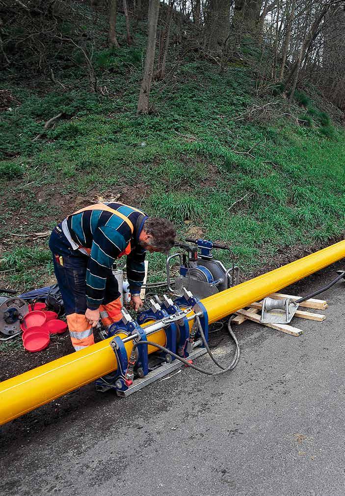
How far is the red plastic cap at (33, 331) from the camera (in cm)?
362.9
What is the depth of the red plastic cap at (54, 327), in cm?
384.5
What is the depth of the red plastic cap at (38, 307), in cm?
410.9
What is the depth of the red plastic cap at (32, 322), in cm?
379.3
